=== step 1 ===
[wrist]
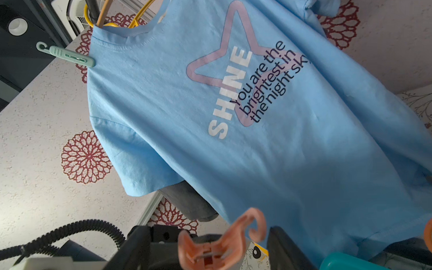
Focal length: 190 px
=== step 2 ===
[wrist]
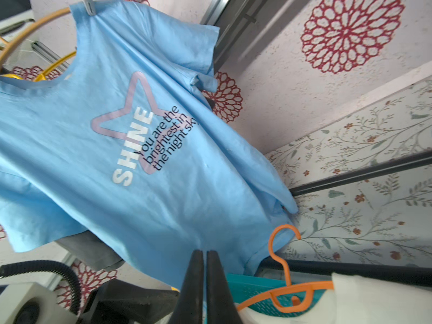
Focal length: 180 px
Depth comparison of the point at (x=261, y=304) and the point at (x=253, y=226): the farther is the point at (x=253, y=226).
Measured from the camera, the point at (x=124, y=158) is 32.8 cm away.
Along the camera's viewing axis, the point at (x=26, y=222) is 26.7 cm out.
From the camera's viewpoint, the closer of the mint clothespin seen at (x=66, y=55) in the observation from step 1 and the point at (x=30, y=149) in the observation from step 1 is the mint clothespin seen at (x=66, y=55) in the observation from step 1.
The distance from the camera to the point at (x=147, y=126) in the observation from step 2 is 34.5 cm.
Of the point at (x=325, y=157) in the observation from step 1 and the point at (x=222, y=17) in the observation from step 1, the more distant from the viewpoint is the point at (x=325, y=157) in the observation from step 1.
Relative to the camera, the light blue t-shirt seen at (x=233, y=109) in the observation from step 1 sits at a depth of 31.9 cm.
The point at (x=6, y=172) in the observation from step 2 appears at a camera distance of 26.8 cm.
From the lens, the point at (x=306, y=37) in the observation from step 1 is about 29.2 cm away.
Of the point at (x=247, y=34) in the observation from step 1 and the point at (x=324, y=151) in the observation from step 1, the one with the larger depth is the point at (x=324, y=151) in the observation from step 1.
